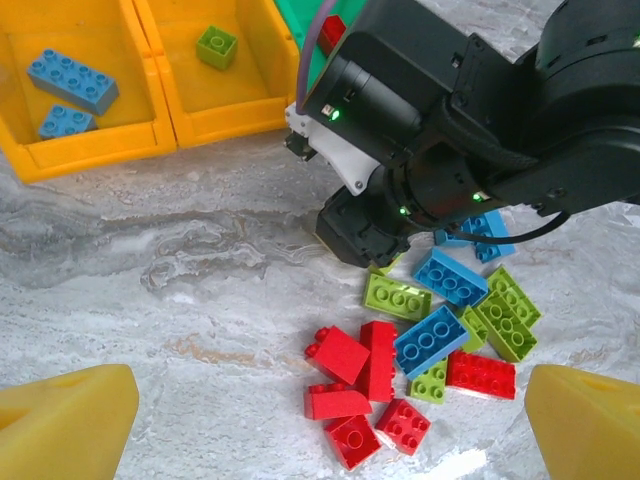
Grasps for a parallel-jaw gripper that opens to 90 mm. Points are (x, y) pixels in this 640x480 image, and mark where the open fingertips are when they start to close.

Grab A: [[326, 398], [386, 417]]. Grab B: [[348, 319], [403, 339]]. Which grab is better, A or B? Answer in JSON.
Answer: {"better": "B", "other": "finger_hits_object"}

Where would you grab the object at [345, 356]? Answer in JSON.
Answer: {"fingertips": [[296, 370], [396, 365]]}

